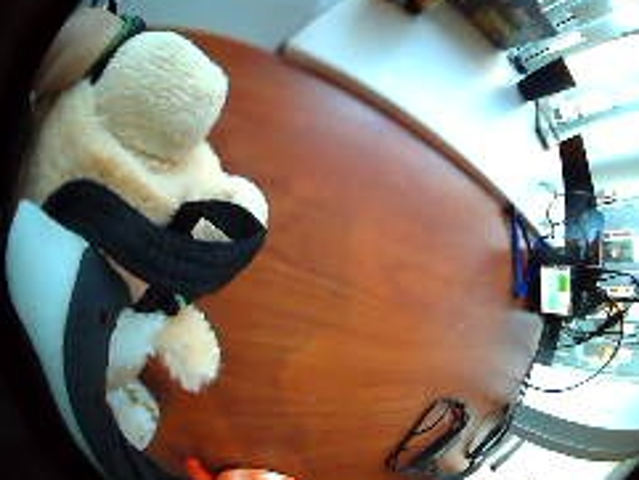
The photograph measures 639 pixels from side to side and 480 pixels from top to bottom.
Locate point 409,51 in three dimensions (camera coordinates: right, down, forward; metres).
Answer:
(0.113, -0.272, 0.191)

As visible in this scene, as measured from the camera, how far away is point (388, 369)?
0.178 m

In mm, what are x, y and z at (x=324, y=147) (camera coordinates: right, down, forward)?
(3, -88, 180)

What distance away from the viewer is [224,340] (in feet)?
0.492

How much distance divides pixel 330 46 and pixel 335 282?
0.259 m

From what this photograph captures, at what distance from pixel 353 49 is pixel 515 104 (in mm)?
423

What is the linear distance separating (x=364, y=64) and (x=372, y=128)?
83mm

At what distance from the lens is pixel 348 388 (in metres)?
0.168

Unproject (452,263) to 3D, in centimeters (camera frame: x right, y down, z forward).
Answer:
(15.7, 3.1, 20.6)

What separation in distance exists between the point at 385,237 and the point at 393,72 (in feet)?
0.670

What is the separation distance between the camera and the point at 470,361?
0.206 meters

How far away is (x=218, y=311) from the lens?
0.151 m

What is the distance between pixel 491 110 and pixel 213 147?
424 mm

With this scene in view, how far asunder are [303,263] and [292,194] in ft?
0.193

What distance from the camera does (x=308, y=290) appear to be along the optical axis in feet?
0.552

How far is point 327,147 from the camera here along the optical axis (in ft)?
0.591

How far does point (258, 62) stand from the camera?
0.168m

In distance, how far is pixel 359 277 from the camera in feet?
0.587
